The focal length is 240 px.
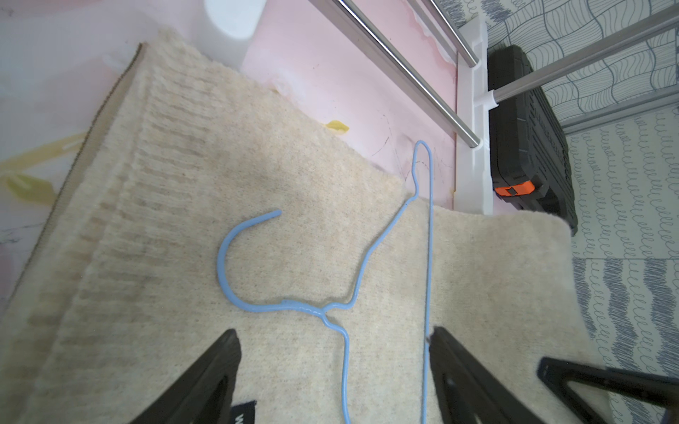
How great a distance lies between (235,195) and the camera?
5.89 inches

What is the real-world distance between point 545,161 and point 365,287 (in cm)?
48.3

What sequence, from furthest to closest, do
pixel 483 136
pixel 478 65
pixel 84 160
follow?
pixel 478 65 → pixel 483 136 → pixel 84 160

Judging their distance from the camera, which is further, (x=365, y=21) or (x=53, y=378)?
(x=365, y=21)

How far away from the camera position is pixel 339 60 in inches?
10.41

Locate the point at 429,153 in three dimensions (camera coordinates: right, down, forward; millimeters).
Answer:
(139, -74, 351)

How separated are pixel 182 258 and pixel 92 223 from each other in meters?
0.040

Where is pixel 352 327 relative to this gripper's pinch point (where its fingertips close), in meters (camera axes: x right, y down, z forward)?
(0.014, 0.038, 0.091)

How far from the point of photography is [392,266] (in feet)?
0.733

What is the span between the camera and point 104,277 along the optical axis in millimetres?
108

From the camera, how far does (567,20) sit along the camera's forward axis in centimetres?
44.3

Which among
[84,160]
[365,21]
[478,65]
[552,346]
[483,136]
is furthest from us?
[478,65]

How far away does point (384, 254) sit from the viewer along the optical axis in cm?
22.0

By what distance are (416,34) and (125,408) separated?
49.5 centimetres

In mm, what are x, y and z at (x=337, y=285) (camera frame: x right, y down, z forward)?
(1, 57, 184)

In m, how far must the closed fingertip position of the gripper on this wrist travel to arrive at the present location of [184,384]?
0.051

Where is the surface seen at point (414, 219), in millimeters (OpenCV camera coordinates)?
(85, 13, 256)

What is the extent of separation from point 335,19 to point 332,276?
0.257m

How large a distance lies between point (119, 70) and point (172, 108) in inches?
2.04

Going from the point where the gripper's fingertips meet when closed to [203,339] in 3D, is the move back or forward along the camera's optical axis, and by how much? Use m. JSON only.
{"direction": "forward", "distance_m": 0.032}

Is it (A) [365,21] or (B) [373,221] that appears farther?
(A) [365,21]

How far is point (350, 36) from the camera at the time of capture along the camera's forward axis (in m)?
0.278

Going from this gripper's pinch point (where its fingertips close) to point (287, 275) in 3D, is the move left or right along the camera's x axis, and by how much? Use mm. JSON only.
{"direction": "left", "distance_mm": 33}

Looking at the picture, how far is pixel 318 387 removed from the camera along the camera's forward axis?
0.531 ft

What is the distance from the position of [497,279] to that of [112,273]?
0.983ft

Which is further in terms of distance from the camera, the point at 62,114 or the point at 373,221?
the point at 373,221

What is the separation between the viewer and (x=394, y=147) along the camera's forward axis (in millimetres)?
303
